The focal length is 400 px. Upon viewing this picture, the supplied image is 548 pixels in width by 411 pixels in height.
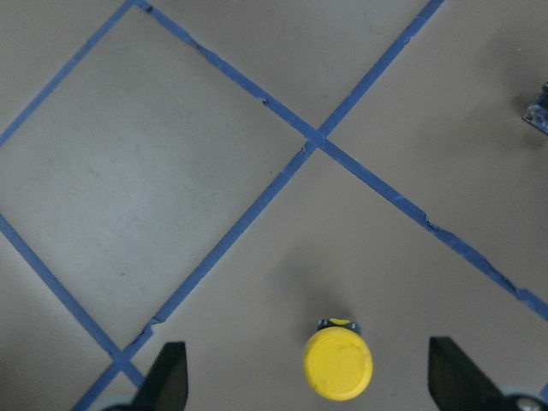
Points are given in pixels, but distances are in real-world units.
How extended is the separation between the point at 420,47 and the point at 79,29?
0.329 metres

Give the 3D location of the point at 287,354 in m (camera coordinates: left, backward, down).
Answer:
(-0.009, -0.301, 0.113)

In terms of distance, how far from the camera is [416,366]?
28.3 centimetres

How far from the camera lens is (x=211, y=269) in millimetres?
324

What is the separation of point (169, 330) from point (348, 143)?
20.9 cm

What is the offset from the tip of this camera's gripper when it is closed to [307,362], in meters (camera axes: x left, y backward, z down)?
(-0.009, -0.093, 0.042)

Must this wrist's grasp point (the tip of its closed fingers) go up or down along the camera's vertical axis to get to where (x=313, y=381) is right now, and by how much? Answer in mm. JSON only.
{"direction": "down", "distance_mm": 53}

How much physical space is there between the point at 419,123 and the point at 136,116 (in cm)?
24.9

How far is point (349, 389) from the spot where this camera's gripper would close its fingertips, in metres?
0.106

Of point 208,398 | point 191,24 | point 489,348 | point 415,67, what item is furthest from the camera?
point 191,24

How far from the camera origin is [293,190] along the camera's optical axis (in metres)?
0.326

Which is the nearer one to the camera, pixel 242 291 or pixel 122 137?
pixel 242 291

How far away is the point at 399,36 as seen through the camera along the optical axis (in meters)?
0.337

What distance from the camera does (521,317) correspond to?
0.278 meters

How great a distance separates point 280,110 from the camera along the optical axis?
0.343m

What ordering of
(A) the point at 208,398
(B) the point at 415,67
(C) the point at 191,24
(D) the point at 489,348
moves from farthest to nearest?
(C) the point at 191,24 > (B) the point at 415,67 > (A) the point at 208,398 > (D) the point at 489,348

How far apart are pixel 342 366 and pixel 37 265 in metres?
0.279

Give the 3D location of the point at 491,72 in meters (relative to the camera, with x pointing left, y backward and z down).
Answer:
(-0.172, -0.317, -0.106)

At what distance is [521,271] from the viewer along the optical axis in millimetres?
284

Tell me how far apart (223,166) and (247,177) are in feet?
0.078

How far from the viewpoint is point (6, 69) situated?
0.406m

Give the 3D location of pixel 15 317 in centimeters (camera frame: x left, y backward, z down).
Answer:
(22.8, -34.7, 9.8)

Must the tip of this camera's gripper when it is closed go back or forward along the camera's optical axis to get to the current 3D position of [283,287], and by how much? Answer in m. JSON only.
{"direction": "forward", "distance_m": 0.151}

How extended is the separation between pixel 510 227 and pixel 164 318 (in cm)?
27.5

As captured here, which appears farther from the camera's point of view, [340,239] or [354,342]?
[340,239]

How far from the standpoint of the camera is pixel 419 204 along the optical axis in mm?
306
